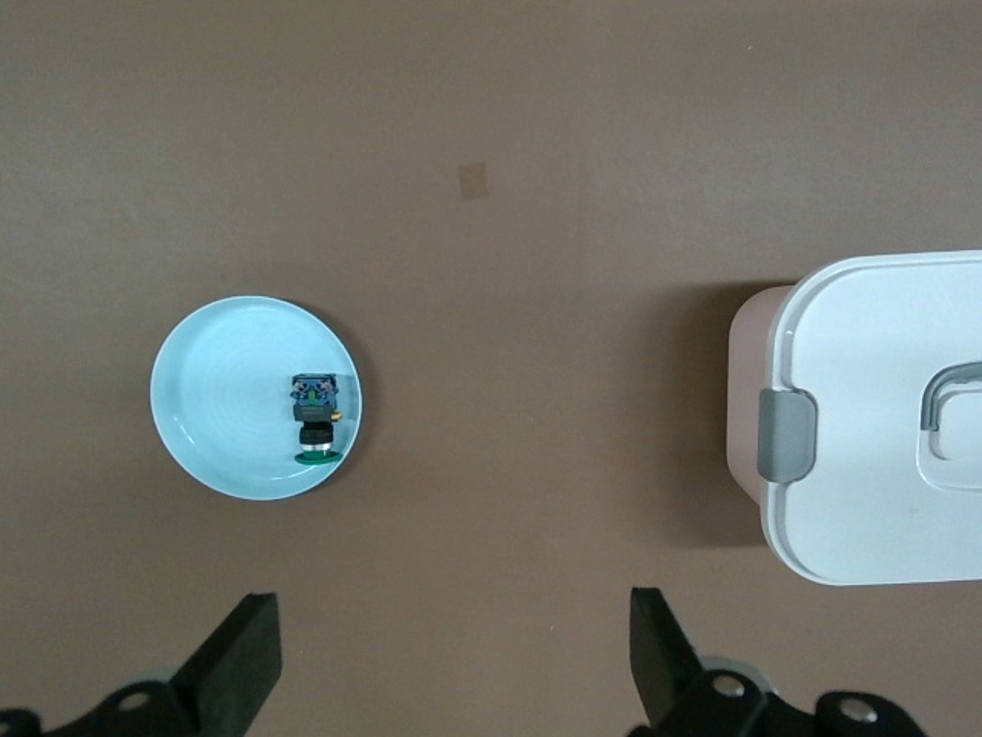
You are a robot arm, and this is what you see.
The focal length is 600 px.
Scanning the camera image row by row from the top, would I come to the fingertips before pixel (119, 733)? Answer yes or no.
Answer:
yes
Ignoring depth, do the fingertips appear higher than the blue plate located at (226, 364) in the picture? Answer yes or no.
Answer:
no
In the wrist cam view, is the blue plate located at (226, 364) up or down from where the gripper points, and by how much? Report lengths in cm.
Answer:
3.9 up
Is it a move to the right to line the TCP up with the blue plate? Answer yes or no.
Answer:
no
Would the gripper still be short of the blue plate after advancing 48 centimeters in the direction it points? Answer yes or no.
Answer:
no
